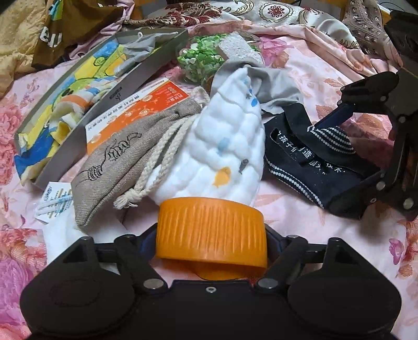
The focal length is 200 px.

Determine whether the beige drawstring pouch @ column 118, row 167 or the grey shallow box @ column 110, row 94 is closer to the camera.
The beige drawstring pouch.
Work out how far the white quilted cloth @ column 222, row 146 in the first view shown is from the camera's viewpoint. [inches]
Around 5.4 in.
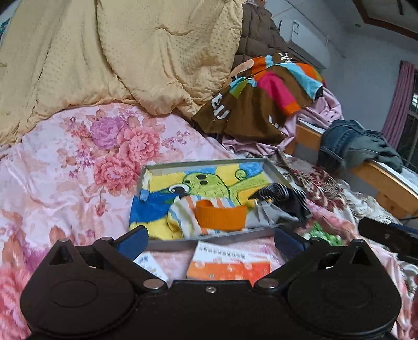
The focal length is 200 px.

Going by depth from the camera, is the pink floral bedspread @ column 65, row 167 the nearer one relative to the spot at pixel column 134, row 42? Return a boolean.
True
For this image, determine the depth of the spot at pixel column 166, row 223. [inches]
Around 15.1 in.
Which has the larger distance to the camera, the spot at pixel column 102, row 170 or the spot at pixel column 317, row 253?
The spot at pixel column 102, row 170.
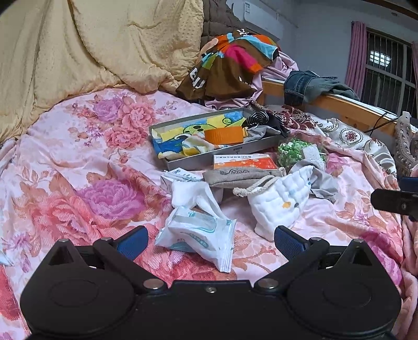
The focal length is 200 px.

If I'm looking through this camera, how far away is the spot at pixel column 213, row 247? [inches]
Around 7.7 in.
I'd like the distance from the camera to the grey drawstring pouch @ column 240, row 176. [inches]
Around 12.4 in.
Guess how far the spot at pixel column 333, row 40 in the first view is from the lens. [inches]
Around 9.8 in.
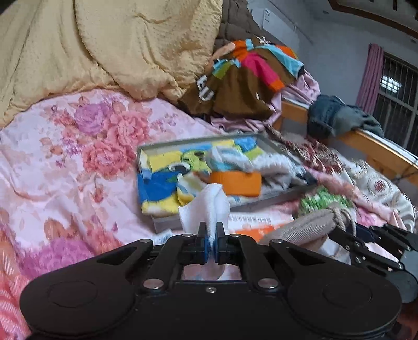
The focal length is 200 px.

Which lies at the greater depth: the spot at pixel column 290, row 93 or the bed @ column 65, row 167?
The spot at pixel column 290, row 93.
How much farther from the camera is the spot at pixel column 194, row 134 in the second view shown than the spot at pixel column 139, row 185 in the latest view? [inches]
12.8 in.
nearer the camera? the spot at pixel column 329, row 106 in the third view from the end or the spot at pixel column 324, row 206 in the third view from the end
The spot at pixel column 324, row 206 in the third view from the end.
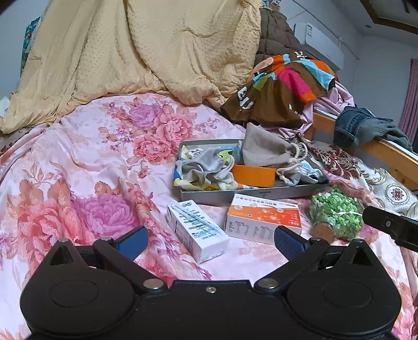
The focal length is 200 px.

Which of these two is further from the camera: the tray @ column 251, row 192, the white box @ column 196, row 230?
The tray.
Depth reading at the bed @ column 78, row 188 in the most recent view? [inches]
Around 12.4 in.
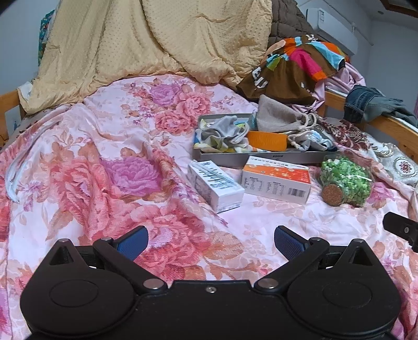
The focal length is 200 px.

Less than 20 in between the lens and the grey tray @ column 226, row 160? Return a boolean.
True
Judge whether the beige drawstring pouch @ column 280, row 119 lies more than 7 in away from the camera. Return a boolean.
True
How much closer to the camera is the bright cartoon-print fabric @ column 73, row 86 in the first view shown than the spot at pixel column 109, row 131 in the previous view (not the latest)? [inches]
8.8 in.
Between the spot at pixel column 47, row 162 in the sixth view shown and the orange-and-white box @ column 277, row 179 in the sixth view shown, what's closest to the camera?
The spot at pixel column 47, row 162 in the sixth view shown.
